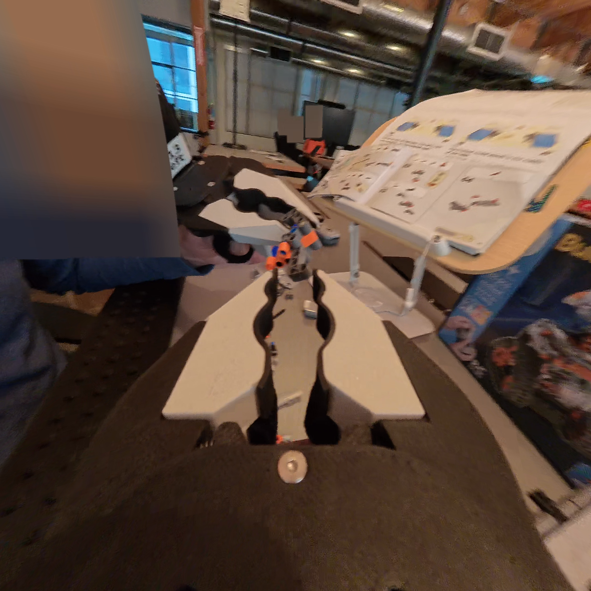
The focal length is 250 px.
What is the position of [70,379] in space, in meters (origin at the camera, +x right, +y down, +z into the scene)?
(-0.230, 0.086, 0.254)

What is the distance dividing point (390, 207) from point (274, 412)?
32.7 cm

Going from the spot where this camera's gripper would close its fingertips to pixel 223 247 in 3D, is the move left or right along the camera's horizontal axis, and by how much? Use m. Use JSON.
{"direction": "left", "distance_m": 0.070}

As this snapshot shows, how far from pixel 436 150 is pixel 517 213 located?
0.17 m

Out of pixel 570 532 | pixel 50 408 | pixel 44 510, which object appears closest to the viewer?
pixel 570 532

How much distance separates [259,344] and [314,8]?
5472 mm

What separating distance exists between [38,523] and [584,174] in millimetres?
592

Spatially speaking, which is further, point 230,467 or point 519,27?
point 519,27

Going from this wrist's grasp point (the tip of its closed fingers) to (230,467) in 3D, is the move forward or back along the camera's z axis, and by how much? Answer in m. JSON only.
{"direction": "back", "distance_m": 0.103}

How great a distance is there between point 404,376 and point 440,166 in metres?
0.41

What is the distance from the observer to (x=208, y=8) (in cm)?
409.1

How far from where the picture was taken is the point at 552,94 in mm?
360

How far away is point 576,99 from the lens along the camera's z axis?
334 millimetres

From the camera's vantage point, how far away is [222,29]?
475.5 cm

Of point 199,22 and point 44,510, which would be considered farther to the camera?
point 199,22

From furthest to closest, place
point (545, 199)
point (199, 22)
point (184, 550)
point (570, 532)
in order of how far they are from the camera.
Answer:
point (199, 22)
point (545, 199)
point (570, 532)
point (184, 550)

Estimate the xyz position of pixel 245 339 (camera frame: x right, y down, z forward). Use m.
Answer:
(-0.017, 0.015, 0.085)

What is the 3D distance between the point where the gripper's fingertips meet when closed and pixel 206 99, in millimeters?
5266

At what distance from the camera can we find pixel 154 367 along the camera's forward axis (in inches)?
2.93

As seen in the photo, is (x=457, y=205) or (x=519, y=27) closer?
(x=457, y=205)

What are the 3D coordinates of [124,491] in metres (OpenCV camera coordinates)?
(-0.033, 0.038, 0.048)

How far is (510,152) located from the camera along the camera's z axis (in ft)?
1.08

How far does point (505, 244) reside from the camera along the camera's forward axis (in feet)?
0.95

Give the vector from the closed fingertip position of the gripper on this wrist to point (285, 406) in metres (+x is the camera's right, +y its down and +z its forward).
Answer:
(-0.012, 0.144, 0.134)

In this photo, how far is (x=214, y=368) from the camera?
7.4 centimetres

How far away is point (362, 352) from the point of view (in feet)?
0.26

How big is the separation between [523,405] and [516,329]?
0.09 m
